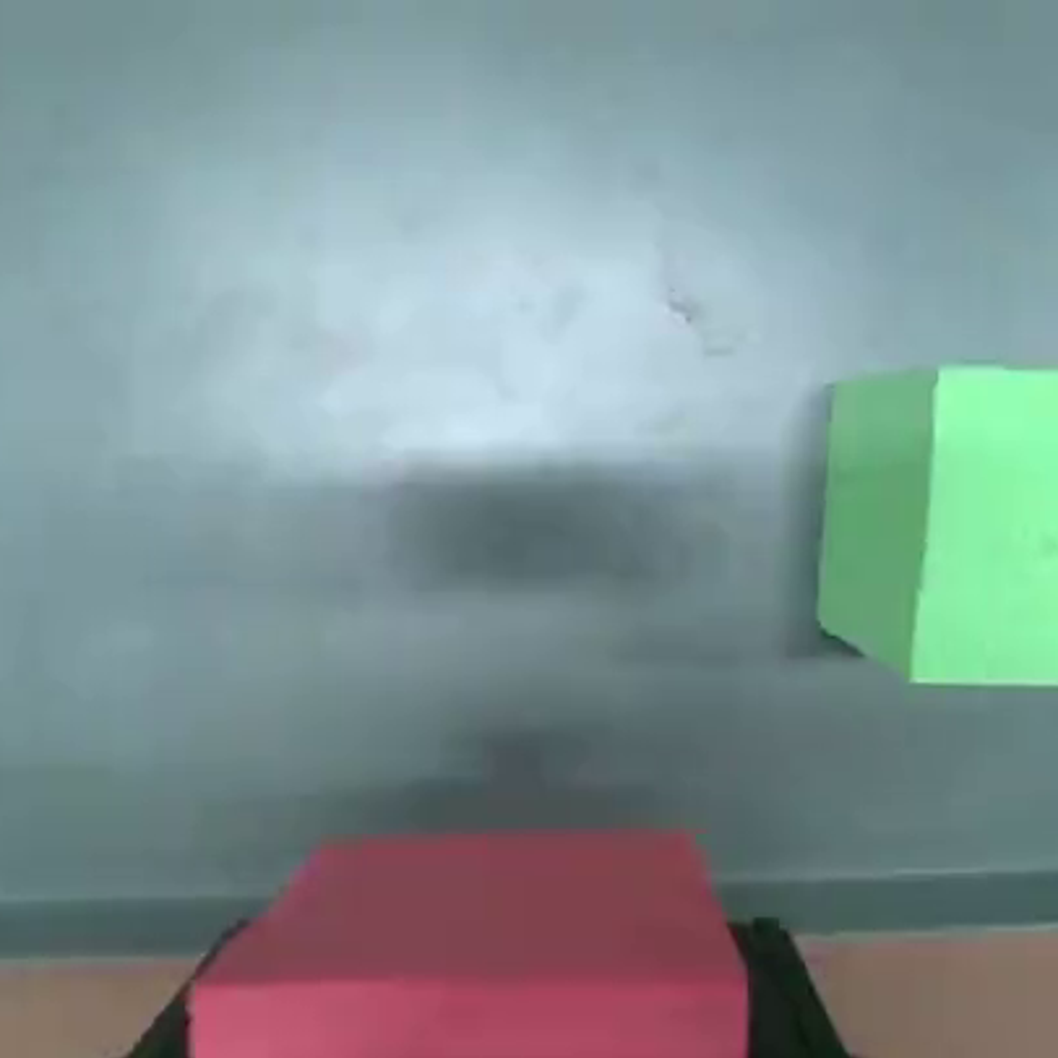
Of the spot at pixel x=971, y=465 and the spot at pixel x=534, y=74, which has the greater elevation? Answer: The spot at pixel x=971, y=465.
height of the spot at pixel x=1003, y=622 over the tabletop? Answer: 65mm.
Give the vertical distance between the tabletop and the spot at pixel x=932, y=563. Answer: 64mm.
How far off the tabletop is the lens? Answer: 253mm.
